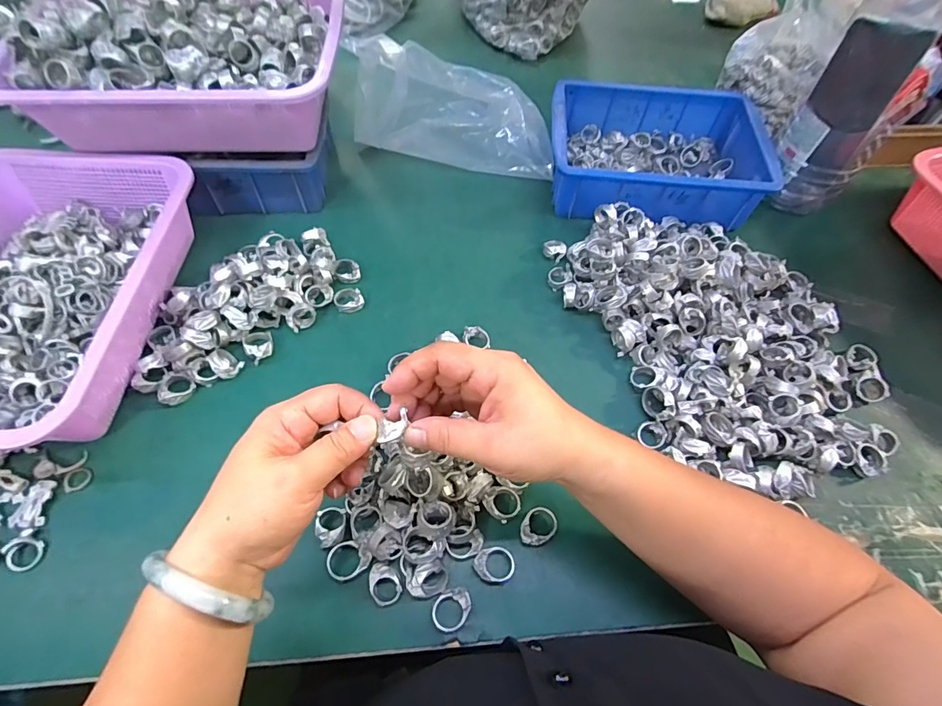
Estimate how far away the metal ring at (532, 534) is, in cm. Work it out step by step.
Endpoints: (539, 506), (539, 546)
Actual span ≈ 3.2 cm
Span in the image = 546 - 506 = 40 px
Focal length ≈ 450 px
Distance = focal length * actual span / span in the image = 450 * 3.2 / 40 = 36.0 cm
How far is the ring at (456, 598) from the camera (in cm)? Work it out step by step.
Endpoints: (451, 588), (451, 633)
Actual span ≈ 3.2 cm
Span in the image = 633 - 588 = 45 px
Distance = focal length * actual span / span in the image = 450 * 3.2 / 45 = 32.0 cm
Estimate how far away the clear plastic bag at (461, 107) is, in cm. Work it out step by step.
Endpoints: (344, 46), (551, 178)
Actual span ≈ 31.8 cm
Span in the image = sqrt((551 - 344)^2 + (178 - 46)^2) = 246 px
Distance = focal length * actual span / span in the image = 450 * 31.8 / 246 = 58.2 cm
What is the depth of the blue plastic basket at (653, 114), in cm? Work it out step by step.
Endpoints: (552, 149), (781, 164)
Actual span ≈ 27.9 cm
Span in the image = sqrt((781 - 552)^2 + (164 - 149)^2) = 229 px
Distance = focal length * actual span / span in the image = 450 * 27.9 / 229 = 54.8 cm
